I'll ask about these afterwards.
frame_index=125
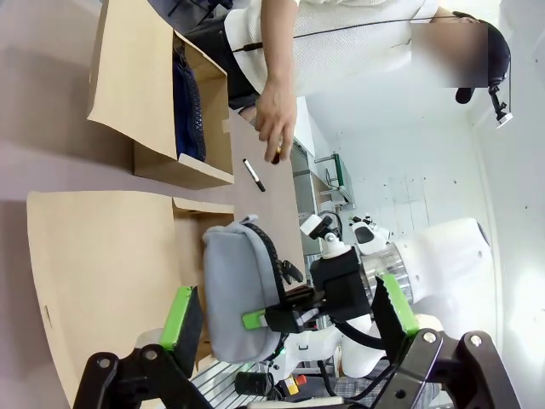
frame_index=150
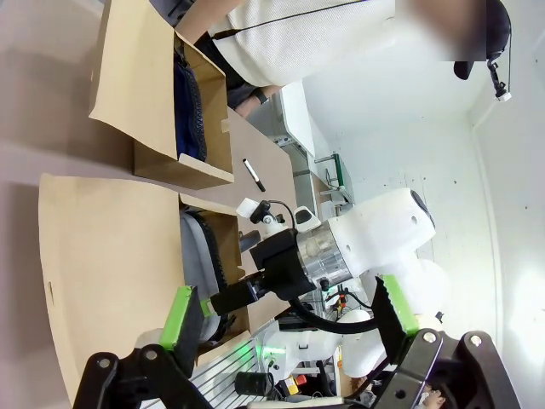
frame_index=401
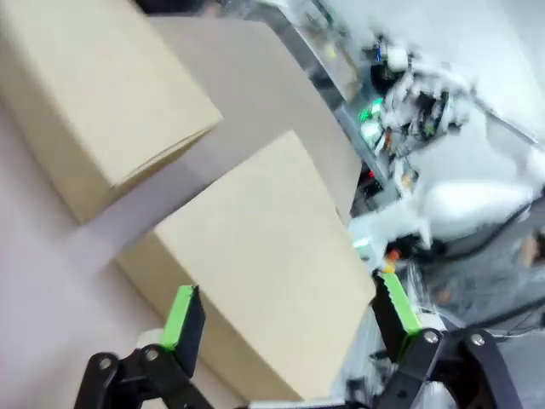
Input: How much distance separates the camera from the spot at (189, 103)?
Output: roughly 30.6cm
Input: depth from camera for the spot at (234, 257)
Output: roughly 27.3cm
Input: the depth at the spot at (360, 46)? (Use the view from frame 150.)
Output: roughly 75.7cm
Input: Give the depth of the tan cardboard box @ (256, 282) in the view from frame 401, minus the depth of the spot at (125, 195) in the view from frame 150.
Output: -4.4cm
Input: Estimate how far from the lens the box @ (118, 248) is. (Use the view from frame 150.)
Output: roughly 30.5cm
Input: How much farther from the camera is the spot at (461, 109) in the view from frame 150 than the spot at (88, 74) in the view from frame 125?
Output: 269.5cm
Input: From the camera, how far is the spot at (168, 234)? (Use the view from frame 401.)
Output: roughly 23.0cm
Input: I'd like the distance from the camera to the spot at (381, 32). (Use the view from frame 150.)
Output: roughly 70.5cm
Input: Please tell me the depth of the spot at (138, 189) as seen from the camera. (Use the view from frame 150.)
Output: roughly 34.5cm
